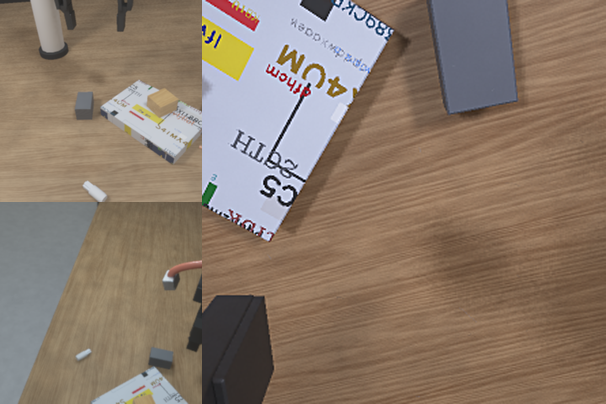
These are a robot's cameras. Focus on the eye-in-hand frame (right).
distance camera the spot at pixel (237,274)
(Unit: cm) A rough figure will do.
around 31 centimetres
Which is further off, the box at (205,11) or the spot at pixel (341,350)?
the spot at pixel (341,350)
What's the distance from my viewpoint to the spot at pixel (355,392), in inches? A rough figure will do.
around 13 inches
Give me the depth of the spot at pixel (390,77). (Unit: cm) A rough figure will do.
around 27 centimetres
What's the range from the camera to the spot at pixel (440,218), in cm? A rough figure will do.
around 30 centimetres
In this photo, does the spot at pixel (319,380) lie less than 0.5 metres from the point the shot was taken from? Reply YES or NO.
YES
